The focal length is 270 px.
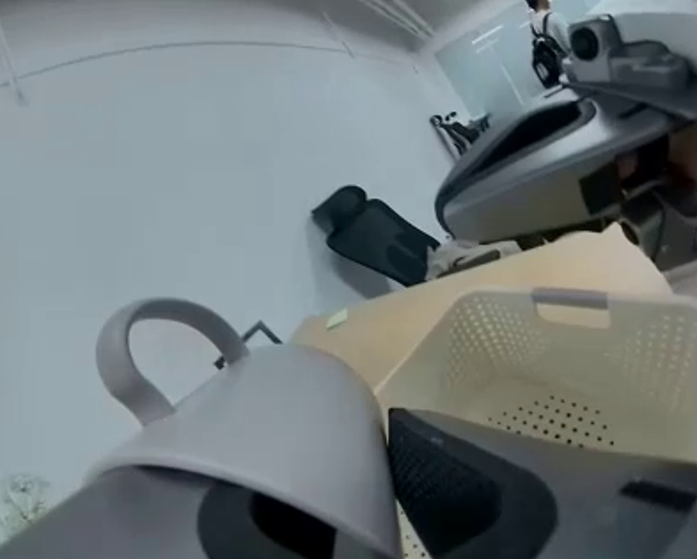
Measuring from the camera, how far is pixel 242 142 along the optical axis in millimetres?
1084

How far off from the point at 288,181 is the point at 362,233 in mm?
434

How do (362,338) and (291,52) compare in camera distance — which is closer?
(362,338)

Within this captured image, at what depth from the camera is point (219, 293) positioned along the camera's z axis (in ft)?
2.861

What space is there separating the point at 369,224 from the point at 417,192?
3.935ft

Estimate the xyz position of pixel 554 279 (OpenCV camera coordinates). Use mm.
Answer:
(356, 0, 393)

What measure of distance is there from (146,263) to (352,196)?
0.965 m

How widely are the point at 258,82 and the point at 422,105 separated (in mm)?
2974

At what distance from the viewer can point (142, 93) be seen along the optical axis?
2.569 feet

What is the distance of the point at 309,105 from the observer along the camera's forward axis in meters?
1.502

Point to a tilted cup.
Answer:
(270, 423)

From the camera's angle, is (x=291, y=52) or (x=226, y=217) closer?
(x=226, y=217)

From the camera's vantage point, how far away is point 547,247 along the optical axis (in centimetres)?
46.4

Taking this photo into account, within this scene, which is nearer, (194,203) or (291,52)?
(194,203)

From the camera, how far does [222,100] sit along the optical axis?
1052mm

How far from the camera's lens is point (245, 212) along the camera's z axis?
40.39 inches

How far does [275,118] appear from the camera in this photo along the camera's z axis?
126.8cm

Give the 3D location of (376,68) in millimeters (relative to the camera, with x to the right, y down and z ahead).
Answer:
(293, -2360, 2525)
